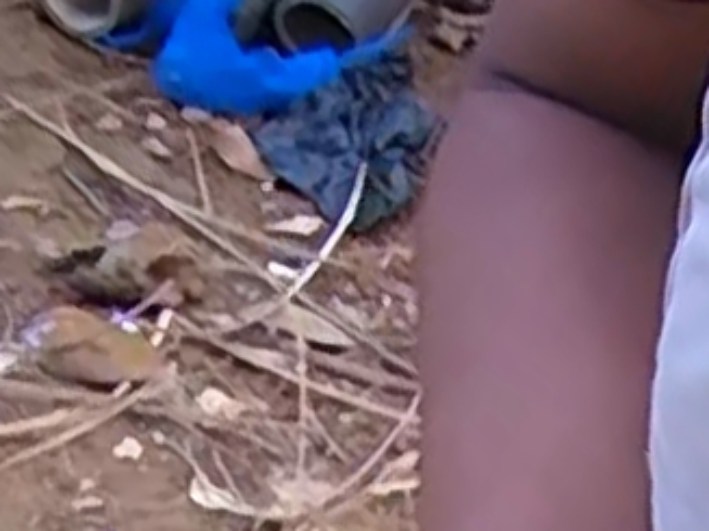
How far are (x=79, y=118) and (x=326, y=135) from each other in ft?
0.619

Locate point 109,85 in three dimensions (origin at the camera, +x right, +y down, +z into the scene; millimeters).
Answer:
(-197, -144, 1201)

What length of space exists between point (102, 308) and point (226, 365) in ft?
0.331

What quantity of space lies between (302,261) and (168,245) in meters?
0.105

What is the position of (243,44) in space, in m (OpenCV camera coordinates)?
(-0.090, -0.180, 1.219)

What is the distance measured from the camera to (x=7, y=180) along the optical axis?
1.048m

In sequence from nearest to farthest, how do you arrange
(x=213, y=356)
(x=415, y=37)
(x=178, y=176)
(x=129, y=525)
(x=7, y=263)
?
(x=129, y=525)
(x=213, y=356)
(x=7, y=263)
(x=178, y=176)
(x=415, y=37)

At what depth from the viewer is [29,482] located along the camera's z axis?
764 mm

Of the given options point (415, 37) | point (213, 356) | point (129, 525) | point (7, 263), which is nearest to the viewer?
point (129, 525)

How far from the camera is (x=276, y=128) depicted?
1176mm

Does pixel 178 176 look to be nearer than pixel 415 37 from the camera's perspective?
Yes

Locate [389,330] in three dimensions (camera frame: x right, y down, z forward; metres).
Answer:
(0.022, 0.041, 0.941)

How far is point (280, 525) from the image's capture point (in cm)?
74.1

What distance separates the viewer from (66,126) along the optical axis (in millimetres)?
1102

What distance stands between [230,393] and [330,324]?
0.111 m

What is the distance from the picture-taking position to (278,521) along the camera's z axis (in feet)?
2.438

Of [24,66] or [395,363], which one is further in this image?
[24,66]

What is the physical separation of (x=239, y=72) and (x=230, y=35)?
0.035 m

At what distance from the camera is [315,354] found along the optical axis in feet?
2.907

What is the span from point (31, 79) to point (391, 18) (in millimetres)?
324

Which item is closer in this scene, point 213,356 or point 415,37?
point 213,356

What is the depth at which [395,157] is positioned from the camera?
111.6cm

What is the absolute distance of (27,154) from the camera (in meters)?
1.089
